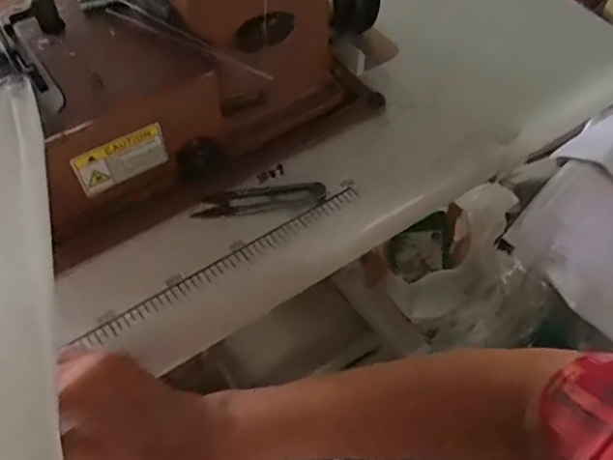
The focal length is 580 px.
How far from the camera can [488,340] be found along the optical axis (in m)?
1.076

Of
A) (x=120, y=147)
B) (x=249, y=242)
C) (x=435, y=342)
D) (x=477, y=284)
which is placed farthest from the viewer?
(x=477, y=284)

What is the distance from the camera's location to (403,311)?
3.544 ft

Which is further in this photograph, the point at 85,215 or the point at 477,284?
the point at 477,284

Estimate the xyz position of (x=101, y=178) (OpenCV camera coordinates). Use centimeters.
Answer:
(-14.1, -3.5, 39.6)

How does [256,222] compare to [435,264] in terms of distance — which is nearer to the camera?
[256,222]

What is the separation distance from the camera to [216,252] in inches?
16.45

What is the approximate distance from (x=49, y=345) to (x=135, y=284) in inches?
4.74

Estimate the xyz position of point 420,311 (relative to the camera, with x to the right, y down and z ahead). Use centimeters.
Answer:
(20.9, 15.1, 106.7)

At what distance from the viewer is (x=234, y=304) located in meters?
0.409

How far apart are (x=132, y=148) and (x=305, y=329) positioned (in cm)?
84.8

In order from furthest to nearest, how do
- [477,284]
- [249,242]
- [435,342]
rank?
[477,284] → [435,342] → [249,242]

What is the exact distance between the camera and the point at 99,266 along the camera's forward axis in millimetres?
412

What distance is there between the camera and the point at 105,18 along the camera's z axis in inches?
16.51

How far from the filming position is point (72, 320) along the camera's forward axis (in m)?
0.386

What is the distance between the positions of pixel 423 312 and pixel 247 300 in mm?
709

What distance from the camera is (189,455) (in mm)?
307

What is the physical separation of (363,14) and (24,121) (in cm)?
29.0

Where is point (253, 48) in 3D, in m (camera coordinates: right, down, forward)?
(-0.037, -0.128, 0.410)

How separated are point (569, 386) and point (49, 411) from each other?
0.875 feet

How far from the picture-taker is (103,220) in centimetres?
42.1

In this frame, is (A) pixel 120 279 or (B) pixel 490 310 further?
(B) pixel 490 310

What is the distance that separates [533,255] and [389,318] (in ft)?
1.120
